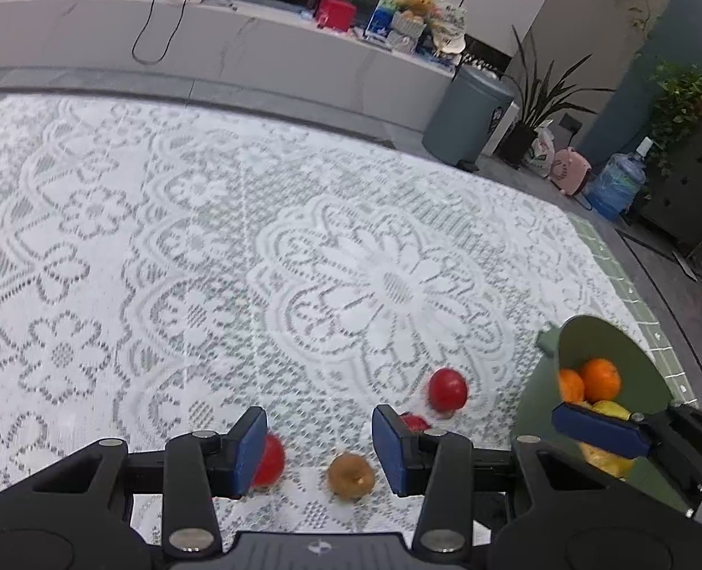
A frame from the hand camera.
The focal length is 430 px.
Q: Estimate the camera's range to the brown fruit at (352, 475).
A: approximately 0.228 m
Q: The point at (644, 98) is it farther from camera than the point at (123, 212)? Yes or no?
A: yes
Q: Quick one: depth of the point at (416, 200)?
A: approximately 0.516 m
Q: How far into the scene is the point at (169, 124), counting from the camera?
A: approximately 0.441 m
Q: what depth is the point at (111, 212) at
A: approximately 0.317 m
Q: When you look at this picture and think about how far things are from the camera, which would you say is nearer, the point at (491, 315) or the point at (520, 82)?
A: the point at (491, 315)
